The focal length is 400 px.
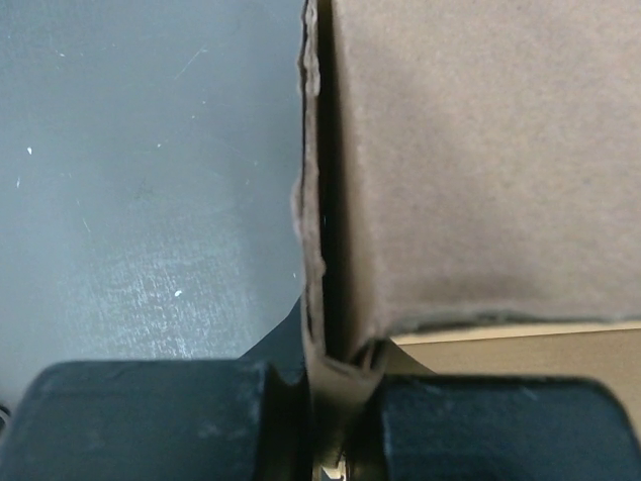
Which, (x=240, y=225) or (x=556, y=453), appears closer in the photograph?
(x=556, y=453)

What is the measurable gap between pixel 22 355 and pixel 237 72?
0.627 ft

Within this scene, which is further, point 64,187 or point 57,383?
point 64,187

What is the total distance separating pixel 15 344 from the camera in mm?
215

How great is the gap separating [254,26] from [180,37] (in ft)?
0.125

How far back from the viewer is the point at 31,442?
0.031 m

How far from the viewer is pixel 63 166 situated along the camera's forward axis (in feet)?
0.678

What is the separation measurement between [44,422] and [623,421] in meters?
0.046

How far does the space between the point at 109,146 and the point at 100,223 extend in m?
0.041

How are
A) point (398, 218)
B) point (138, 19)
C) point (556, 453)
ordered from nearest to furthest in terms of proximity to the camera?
1. point (556, 453)
2. point (398, 218)
3. point (138, 19)

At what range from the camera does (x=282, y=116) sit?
0.669ft

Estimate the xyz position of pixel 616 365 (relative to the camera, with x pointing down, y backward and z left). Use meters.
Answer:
(0.064, -0.199, -0.152)

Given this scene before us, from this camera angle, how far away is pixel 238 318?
213 mm

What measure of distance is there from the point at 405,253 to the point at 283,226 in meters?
0.147

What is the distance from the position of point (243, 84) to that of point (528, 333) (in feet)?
0.635

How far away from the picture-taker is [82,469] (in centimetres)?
2.9

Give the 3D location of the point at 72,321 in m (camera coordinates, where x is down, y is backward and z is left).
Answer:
(0.044, -0.214, 0.134)

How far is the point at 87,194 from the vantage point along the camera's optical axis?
208 mm

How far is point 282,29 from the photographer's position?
20.0 centimetres

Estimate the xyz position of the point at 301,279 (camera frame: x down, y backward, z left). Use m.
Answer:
(0.020, -0.207, 0.010)

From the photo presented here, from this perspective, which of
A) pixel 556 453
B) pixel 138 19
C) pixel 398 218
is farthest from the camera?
pixel 138 19

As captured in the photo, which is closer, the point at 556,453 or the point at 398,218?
the point at 556,453

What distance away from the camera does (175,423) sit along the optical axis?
0.031 m
